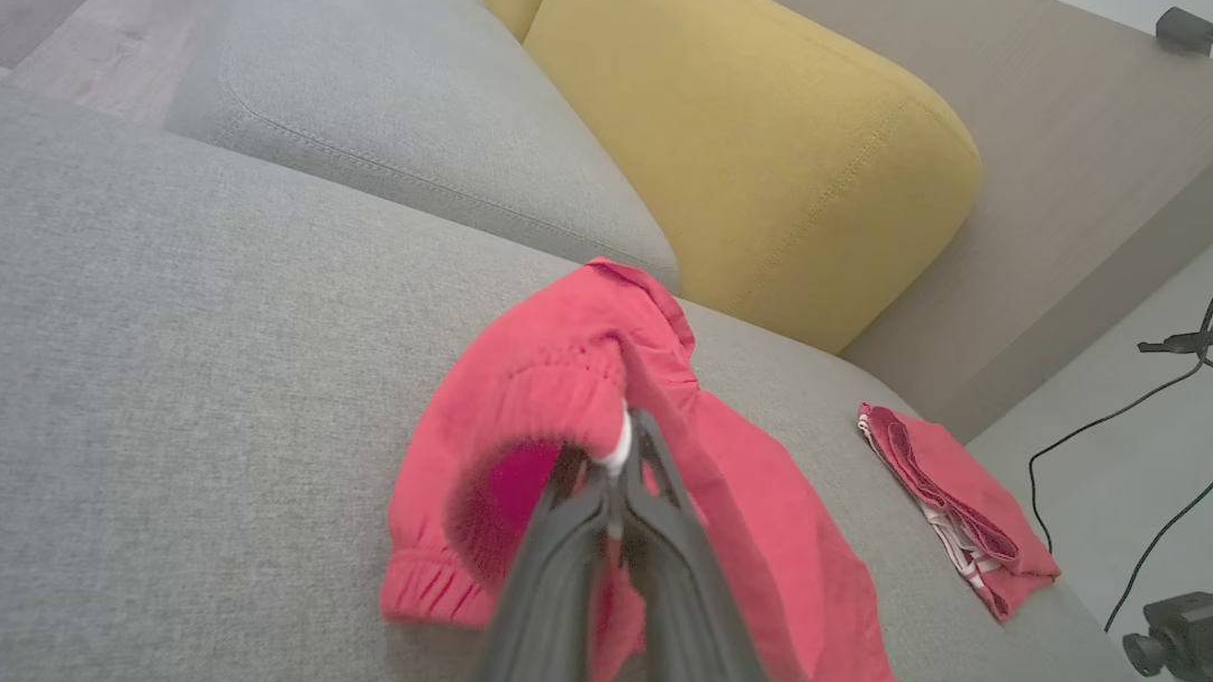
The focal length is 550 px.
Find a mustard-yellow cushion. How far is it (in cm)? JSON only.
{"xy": [793, 153], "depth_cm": 69.4}
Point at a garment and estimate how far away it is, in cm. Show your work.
Pixel: (997, 552)
Edge pixels: (903, 415), (1028, 595)
Size in pixels = sqrt((1028 - 903)^2 + (595 - 415)^2) = 219 px
Real size: about 17.2 cm
Depth = focal length * real size / size in pixels = 550 * 17.2 / 219 = 43.2 cm
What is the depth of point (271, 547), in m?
0.161
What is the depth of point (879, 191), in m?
0.672
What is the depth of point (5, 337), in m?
0.161
